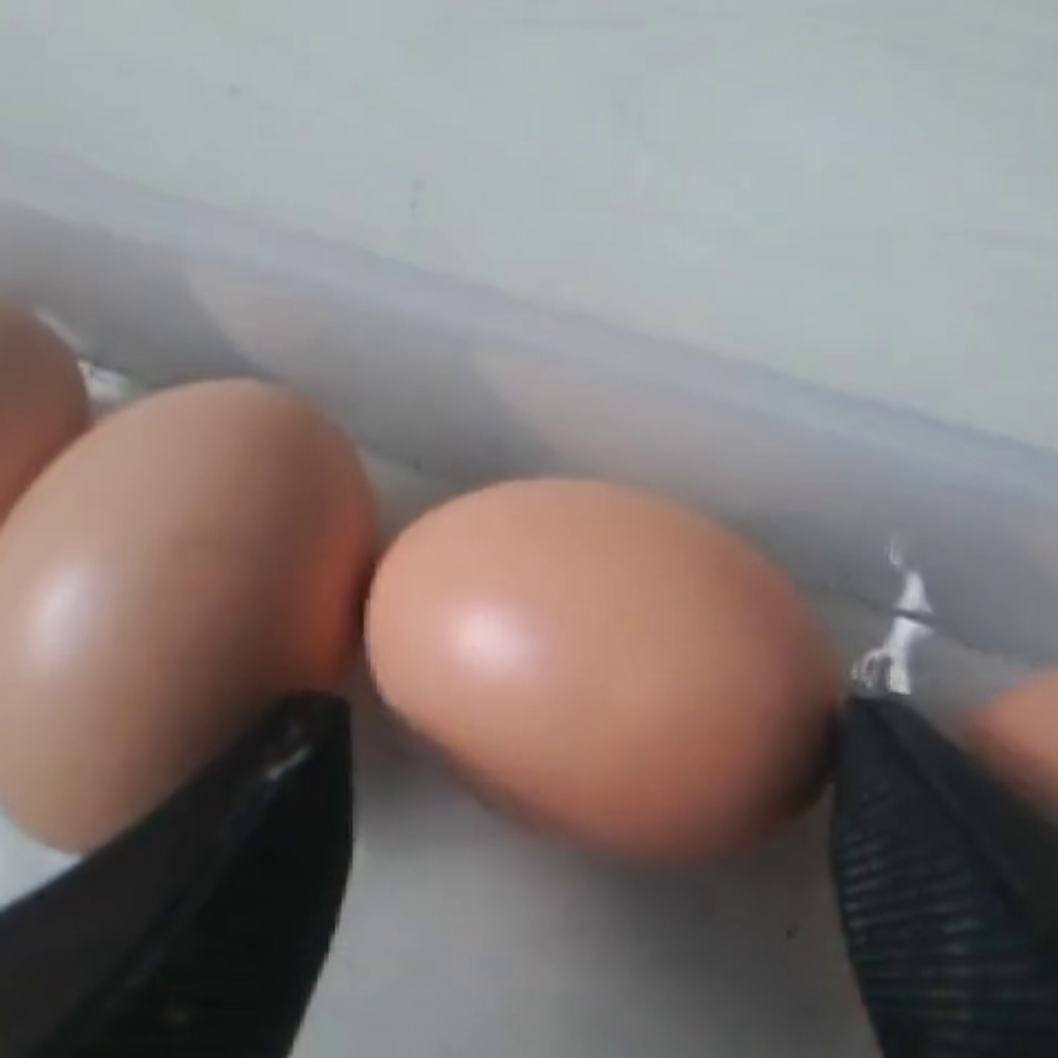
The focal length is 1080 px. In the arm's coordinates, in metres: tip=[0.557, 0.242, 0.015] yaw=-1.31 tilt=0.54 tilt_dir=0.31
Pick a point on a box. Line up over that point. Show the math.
Box: at (490, 942)
Where the gripper would land: (602, 772)
Offset right in the image ≈ -0.015 m
Offset up in the image ≈ -0.025 m
Image right, in the arm's axes = (cos(yaw), sin(yaw)) = (cos(-1.31), sin(-1.31)) = (0.258, -0.966)
Image up, in the arm's axes = (-sin(yaw), cos(yaw)) = (0.966, 0.258)
Move = offset right × image right + offset up × image up = -0.015 × (0.258, -0.966) + (-0.025) × (0.966, 0.258) = (-0.028, 0.008) m
Goal = tip + move = (0.557, 0.242) + (-0.028, 0.008) = (0.529, 0.250) m
Length of the move = √((-0.028)² + 0.008²) = 0.029 m
Already lined up (within 0.02 m)? 0.029 ≥ 0.02, so no
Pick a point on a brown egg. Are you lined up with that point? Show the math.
Brown egg: at (177, 578)
Where the gripper would land: (602, 772)
Offset right in the image ≈ -0.046 m
Offset up in the image ≈ 0.021 m
Image right, in the arm's axes = (cos(yaw), sin(yaw)) = (cos(-1.31), sin(-1.31)) = (0.258, -0.966)
Image up, in the arm's axes = (-sin(yaw), cos(yaw)) = (0.966, 0.258)
Move = offset right × image right + offset up × image up = -0.046 × (0.258, -0.966) + 0.021 × (0.966, 0.258) = (0.008, 0.050) m
Goal = tip + move = (0.557, 0.242) + (0.008, 0.050) = (0.565, 0.292) m
Length of the move = √(0.008² + 0.050²) = 0.051 m
Lined up (within 0.02 m)? 0.051 ≥ 0.02, so no
